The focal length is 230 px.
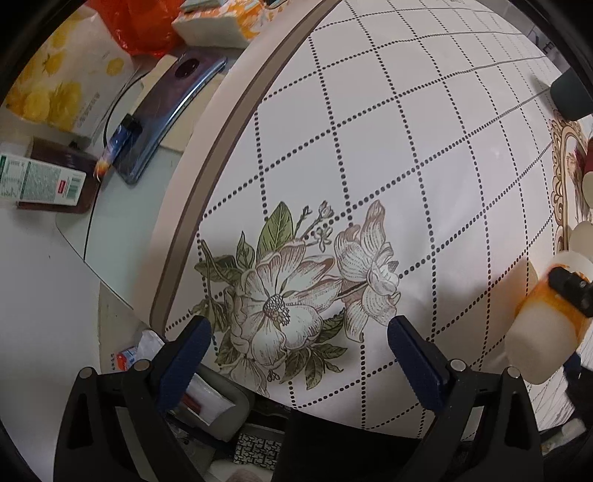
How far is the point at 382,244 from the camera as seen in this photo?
14.6cm

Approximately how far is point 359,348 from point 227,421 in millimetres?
572

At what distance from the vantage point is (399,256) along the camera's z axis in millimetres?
144

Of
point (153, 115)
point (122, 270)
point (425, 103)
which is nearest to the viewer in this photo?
point (425, 103)

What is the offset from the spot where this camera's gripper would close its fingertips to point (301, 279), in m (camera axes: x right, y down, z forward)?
(0.003, -0.016, 0.023)

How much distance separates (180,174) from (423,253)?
0.197m

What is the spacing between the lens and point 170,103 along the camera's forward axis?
15.8cm

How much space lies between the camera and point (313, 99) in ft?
0.483

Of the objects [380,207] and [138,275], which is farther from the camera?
[138,275]

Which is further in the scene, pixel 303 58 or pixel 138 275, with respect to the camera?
pixel 138 275

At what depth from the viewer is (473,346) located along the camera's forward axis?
13.6 centimetres

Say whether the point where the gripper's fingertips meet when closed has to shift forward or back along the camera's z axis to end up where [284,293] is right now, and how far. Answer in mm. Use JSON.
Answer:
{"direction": "forward", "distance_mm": 26}

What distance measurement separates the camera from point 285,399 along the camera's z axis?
15.7 cm

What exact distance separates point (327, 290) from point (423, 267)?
7.0 centimetres

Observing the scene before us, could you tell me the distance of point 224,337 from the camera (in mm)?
163

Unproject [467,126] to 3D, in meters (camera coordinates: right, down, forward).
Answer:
(0.143, -0.105, 0.129)

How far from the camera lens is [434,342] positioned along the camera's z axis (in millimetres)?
142

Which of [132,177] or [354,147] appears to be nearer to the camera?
[354,147]

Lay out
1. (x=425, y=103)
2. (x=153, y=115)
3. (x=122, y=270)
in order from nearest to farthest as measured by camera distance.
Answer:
1. (x=425, y=103)
2. (x=153, y=115)
3. (x=122, y=270)

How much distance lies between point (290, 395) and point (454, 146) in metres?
0.237

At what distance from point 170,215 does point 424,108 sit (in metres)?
0.226

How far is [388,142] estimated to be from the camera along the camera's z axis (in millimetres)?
141

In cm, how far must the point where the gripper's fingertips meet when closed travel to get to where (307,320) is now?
2.8

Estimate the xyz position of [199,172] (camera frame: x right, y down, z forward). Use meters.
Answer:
(-0.078, -0.063, 0.162)

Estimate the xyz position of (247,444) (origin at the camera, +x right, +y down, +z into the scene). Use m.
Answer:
(-0.144, 0.556, 0.468)

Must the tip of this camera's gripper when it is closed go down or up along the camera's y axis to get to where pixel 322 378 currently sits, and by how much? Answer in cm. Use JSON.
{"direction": "down", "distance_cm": 6.1}

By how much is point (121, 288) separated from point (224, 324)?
131mm
